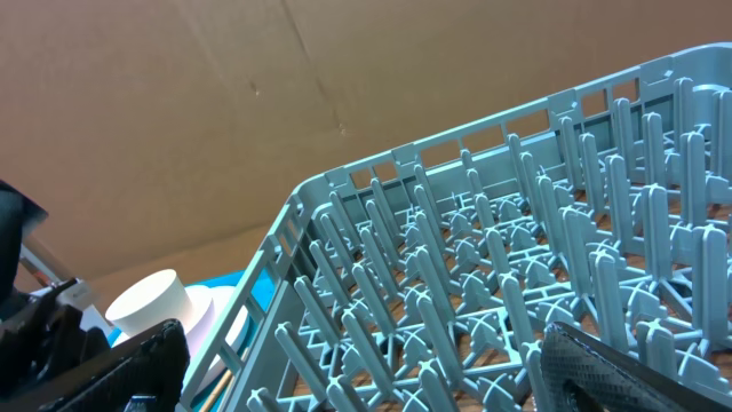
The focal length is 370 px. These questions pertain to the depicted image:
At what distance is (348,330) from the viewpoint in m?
0.26

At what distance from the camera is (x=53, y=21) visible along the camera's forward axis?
0.58 m

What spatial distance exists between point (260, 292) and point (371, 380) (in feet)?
0.75

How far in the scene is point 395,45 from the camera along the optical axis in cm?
52.1

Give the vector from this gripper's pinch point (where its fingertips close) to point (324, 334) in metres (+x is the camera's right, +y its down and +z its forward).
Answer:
(-0.034, 0.082, 0.237)

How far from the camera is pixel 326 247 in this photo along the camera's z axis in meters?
0.48

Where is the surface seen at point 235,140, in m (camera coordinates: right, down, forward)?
(-0.217, -0.109, 0.631)

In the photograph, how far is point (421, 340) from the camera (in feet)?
0.97

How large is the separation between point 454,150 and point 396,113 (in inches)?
4.18

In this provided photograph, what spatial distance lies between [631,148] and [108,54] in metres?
0.74

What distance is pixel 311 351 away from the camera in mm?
339

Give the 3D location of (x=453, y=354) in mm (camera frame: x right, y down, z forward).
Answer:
(61, 100, 248)

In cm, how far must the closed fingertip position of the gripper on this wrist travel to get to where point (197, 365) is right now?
20.3

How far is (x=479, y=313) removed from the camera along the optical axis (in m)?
0.30

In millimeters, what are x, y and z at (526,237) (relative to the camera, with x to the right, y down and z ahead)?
(156, 31, 353)

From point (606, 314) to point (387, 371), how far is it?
0.15 m

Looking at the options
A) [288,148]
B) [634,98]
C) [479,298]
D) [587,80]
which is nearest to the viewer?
[479,298]

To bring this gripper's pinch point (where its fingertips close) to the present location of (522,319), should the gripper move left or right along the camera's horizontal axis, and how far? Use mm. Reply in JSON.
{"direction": "right", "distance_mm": 101}

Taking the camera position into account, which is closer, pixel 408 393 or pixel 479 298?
pixel 408 393

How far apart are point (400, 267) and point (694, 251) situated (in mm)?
250

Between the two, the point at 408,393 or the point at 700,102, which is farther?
the point at 700,102

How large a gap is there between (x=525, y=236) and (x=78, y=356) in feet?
1.23

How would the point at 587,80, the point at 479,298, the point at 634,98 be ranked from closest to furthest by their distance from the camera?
the point at 479,298, the point at 634,98, the point at 587,80

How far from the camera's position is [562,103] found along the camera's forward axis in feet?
1.37

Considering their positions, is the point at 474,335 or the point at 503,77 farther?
the point at 503,77

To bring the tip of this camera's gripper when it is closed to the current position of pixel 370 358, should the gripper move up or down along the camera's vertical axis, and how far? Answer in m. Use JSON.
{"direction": "down", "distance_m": 0.076}

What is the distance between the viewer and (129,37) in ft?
1.88
